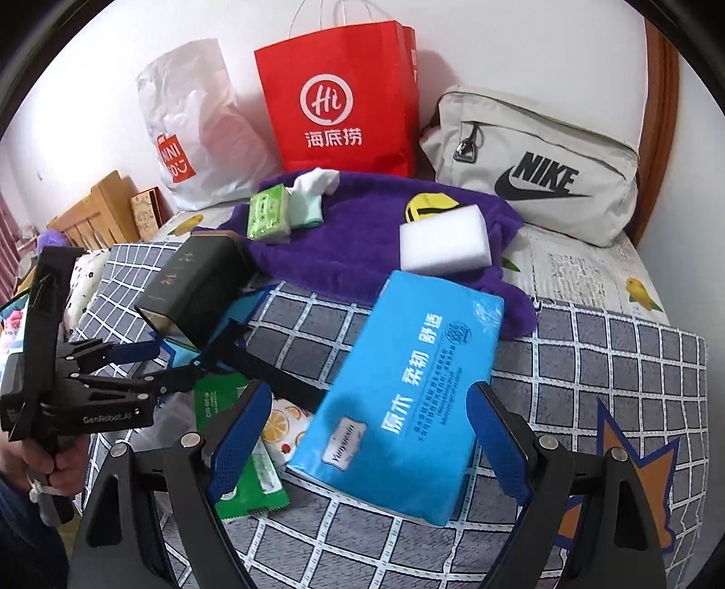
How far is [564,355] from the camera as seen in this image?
7.73 inches

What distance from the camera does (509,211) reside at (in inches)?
12.15

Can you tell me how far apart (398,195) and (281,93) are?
10.04 inches

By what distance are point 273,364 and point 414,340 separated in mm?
131

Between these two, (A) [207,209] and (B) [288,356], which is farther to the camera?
(A) [207,209]

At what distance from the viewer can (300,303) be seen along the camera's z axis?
270 millimetres

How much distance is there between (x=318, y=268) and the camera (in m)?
0.251

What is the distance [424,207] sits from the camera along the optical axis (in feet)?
1.034

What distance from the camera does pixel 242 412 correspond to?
0.275 ft

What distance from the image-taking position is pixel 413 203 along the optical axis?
1.055ft

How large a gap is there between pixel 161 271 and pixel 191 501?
27.7 cm

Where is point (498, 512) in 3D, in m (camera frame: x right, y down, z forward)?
(0.084, 0.132, 0.131)

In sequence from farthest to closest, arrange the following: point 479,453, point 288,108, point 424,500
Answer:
1. point 288,108
2. point 479,453
3. point 424,500

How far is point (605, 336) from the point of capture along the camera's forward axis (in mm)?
196

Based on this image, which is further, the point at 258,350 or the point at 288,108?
the point at 288,108

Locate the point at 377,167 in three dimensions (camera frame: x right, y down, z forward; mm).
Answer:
(13, -217, 390)

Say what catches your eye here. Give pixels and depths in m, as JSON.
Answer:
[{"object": "tissue pack", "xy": [403, 390], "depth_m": 0.143}]

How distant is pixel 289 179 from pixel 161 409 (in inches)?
14.98
